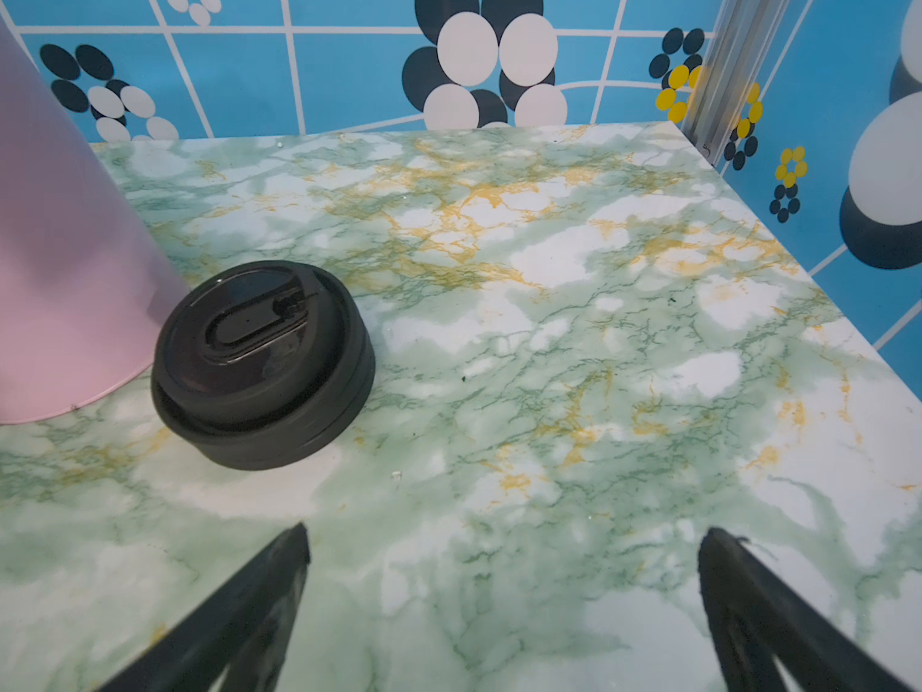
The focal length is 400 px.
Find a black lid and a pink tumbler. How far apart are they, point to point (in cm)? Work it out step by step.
Black lid: pixel (261, 376), depth ≈ 16.3 cm
Pink tumbler: pixel (36, 287), depth ≈ 16.0 cm
Gap across the image ≈ 9.4 cm
Depth gap = 16.3 − 16.0 = 0.3 cm
Distance = √(gap across the image² + depth gap²) = √(9.4² + 0.3²) = 9.4 cm
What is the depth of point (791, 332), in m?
0.24
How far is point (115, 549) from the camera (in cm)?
15.5
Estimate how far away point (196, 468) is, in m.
0.18
